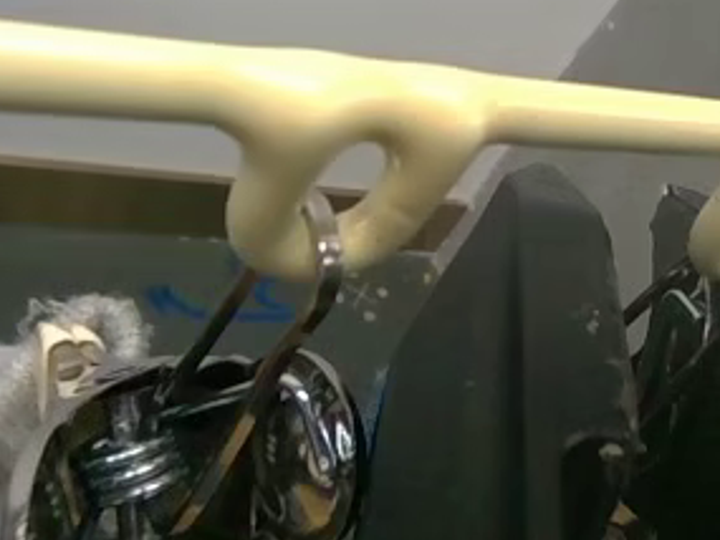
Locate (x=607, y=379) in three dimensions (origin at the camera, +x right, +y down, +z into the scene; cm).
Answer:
(1.7, 0.8, 6.7)

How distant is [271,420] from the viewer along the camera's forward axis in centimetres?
8.1

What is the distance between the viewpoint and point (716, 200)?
73 mm

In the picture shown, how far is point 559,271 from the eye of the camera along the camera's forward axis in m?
0.073

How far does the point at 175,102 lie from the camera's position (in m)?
0.066

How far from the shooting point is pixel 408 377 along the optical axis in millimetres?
78

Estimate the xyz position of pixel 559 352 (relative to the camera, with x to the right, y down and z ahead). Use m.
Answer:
(0.014, 0.006, 0.068)

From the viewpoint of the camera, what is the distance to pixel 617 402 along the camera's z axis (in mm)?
65

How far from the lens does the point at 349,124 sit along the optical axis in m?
0.066

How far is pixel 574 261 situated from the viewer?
74 mm

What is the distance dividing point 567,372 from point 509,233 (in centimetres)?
1.4

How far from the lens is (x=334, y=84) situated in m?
0.066

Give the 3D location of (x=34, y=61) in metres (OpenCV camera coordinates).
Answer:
(-0.020, -0.013, 0.064)

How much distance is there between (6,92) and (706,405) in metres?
0.052
